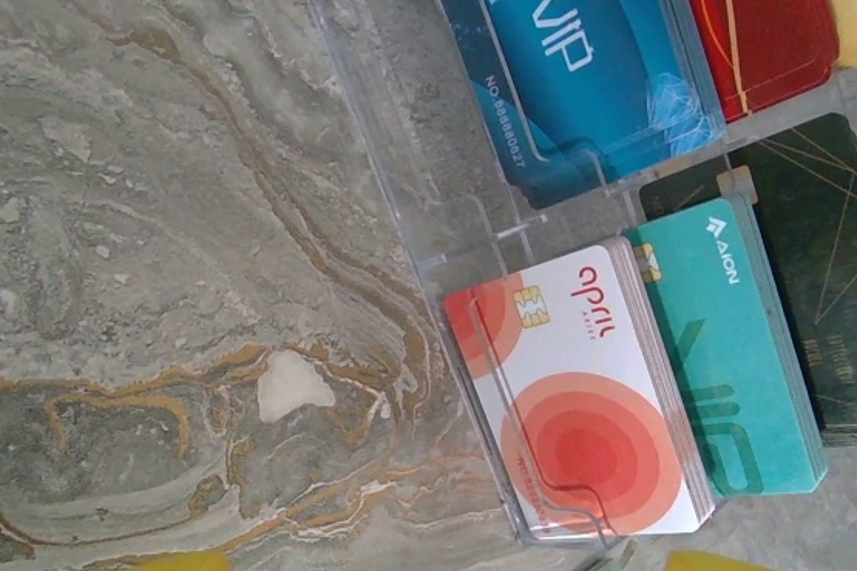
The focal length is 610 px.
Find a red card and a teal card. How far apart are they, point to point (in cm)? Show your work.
Red card: pixel (768, 39), depth ≈ 14.5 cm
Teal card: pixel (700, 255), depth ≈ 15.4 cm
Gap across the image ≈ 5.2 cm
Depth gap = 15.4 − 14.5 = 0.9 cm
Straight-line distance = √(gap across the image² + depth gap²) = √(5.2² + 0.9²) = 5.3 cm
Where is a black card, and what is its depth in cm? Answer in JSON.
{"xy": [806, 178], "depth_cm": 15.1}
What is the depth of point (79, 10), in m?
0.14
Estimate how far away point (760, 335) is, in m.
0.15
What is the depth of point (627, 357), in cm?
15.6
